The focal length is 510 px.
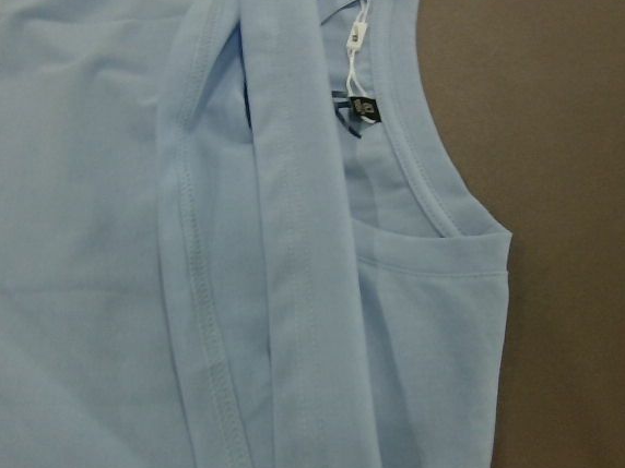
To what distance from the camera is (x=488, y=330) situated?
0.213 m

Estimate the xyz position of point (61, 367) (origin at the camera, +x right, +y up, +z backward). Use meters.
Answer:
(-0.110, -0.059, -0.223)

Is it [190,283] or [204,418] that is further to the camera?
[190,283]

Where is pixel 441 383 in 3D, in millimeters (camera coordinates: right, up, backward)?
(53, -61, -207)

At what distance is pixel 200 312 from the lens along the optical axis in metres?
0.228

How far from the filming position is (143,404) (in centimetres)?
21.5

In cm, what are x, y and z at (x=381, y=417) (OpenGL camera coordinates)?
(2.8, -7.4, -20.5)

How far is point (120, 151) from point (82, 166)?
2.1cm

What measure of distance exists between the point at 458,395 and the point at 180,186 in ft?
0.530

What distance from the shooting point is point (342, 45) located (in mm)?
279

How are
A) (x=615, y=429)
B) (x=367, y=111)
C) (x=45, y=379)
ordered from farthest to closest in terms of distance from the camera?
(x=367, y=111), (x=45, y=379), (x=615, y=429)

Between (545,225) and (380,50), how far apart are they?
12.7 centimetres

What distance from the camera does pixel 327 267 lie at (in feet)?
0.750

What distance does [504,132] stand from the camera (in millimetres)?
250

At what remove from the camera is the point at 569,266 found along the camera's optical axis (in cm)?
22.1

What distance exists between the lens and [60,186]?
262mm

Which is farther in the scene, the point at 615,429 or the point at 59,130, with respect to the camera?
the point at 59,130

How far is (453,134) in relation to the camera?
0.827 feet

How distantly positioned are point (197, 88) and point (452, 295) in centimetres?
17.2

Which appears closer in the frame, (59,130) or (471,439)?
(471,439)

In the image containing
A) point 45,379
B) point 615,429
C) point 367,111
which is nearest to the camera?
point 615,429

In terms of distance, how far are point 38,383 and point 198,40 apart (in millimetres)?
197

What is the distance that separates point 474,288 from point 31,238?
214mm
